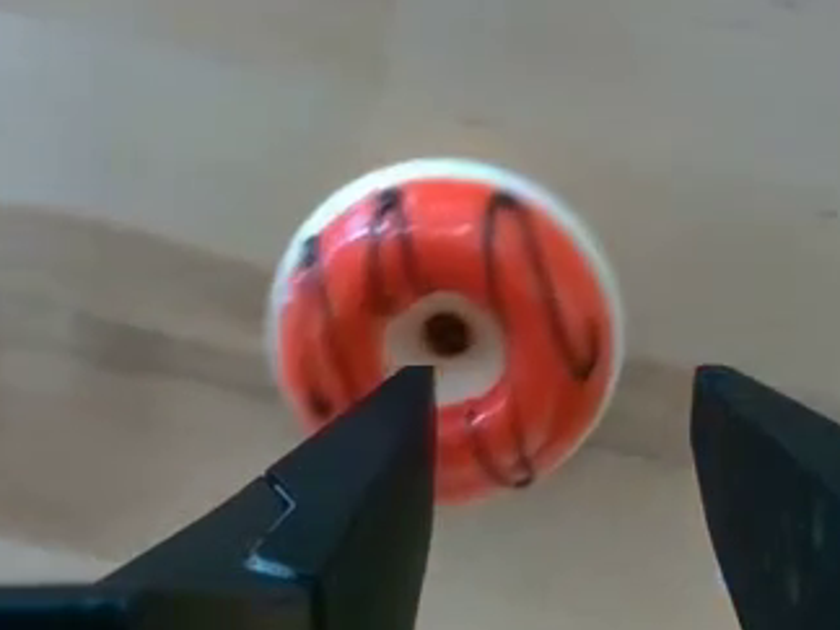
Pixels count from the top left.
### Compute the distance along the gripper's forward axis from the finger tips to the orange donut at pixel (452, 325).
The orange donut at pixel (452, 325): 2.0 cm.

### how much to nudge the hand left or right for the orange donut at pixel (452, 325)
Best guess: 1.8 cm to the left.

